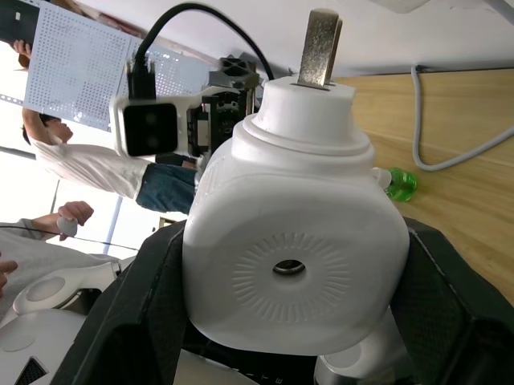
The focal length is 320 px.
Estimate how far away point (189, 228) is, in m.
0.07
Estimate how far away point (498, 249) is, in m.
0.31
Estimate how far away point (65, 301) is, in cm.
36.0
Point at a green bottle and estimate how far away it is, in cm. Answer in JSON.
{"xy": [400, 190], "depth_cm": 41.4}
